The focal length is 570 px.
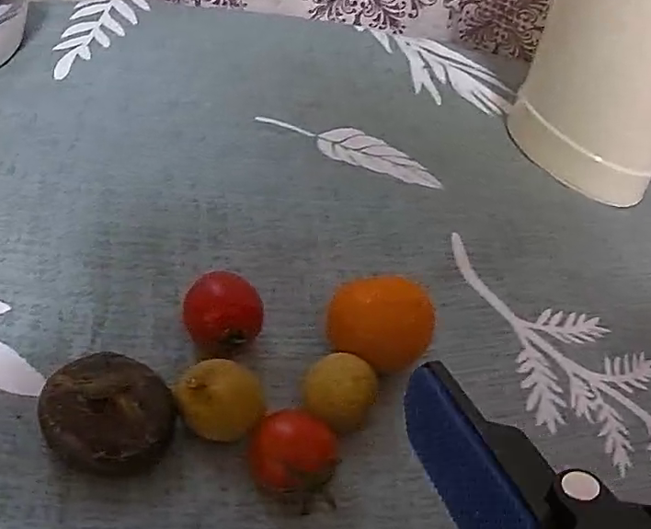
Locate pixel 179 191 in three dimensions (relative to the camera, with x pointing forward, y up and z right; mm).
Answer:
(257, 34, -68)

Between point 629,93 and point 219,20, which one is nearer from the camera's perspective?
point 629,93

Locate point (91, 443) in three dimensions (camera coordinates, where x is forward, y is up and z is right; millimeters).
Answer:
(145, -52, -64)

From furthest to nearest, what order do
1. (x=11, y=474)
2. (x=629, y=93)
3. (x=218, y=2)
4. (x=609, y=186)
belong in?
(x=218, y=2)
(x=609, y=186)
(x=629, y=93)
(x=11, y=474)

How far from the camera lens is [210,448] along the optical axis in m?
0.174

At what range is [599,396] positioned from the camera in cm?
23.0

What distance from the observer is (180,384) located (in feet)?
0.560

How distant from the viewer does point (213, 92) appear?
0.331m

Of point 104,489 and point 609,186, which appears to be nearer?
point 104,489

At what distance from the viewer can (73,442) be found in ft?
0.475

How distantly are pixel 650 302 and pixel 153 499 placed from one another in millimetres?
281

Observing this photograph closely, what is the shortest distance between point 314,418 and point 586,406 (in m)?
0.127

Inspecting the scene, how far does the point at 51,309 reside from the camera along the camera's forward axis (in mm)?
192

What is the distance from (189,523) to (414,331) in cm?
9.9

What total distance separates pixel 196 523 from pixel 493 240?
8.04 inches

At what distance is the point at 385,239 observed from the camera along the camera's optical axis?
26.8 cm

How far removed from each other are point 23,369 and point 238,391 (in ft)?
0.248

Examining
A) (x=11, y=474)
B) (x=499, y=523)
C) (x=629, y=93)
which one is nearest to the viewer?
(x=499, y=523)

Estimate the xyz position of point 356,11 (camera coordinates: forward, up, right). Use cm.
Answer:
(51.6, 24.3, 3.9)

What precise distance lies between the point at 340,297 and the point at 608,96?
254mm

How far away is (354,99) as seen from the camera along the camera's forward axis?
370 millimetres

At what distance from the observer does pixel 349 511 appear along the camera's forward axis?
0.561 feet

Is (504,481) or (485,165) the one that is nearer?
(504,481)
